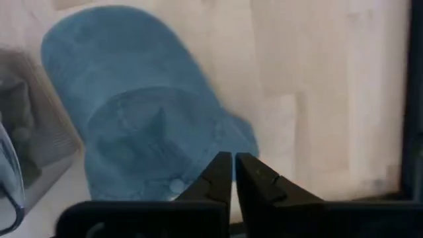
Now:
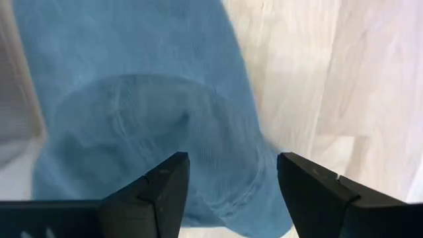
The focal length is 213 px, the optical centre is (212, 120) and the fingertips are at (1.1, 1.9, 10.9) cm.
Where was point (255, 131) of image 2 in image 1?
[214, 108]
